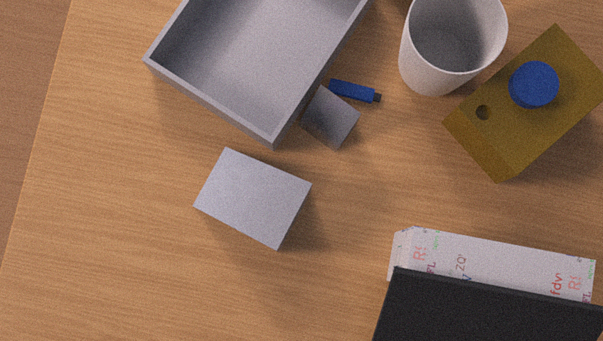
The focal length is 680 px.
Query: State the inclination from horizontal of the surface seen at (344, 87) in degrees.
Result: 0
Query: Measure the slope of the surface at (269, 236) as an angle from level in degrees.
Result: 35
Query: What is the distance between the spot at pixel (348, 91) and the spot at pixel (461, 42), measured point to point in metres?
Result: 0.11
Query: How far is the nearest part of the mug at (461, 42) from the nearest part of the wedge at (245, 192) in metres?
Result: 0.13
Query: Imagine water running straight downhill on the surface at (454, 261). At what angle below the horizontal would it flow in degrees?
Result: 0
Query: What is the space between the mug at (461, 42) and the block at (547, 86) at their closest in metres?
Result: 0.01
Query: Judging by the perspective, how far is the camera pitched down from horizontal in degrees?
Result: 82
